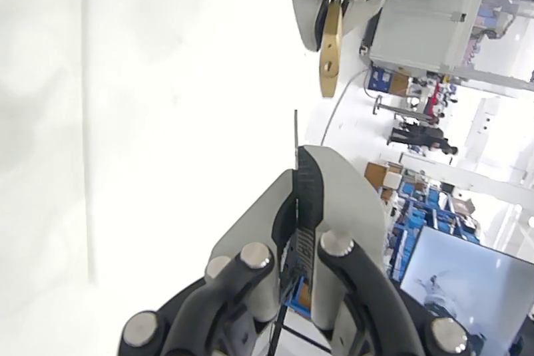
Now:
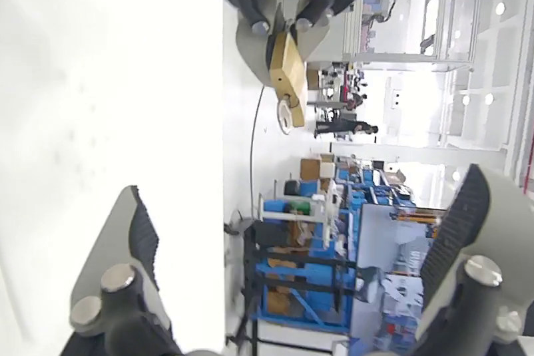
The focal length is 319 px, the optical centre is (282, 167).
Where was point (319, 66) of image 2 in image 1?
[412, 73]
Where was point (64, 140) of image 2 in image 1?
[164, 96]
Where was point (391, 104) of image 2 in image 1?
[478, 128]
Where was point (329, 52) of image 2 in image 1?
[426, 60]
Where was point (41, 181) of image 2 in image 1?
[135, 130]
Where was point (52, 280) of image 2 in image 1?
[122, 224]
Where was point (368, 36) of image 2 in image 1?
[473, 51]
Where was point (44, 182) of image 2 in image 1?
[138, 131]
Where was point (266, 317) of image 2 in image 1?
[295, 307]
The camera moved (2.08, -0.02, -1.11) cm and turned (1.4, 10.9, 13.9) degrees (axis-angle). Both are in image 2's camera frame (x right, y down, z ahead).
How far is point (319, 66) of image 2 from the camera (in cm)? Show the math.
In image 1: (412, 73)
Lens distortion: small
Corrected for the turn = (412, 73) rotated by (-1.4, -10.9, -13.9) degrees = (322, 66)
Disparity in x = 322 − 319 = 3 px, too small to triangulate
Depth ≈ 363.1 cm
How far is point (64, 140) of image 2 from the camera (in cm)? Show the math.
In image 1: (164, 96)
Lens distortion: too large to triangulate
Depth ≈ 25.1 cm
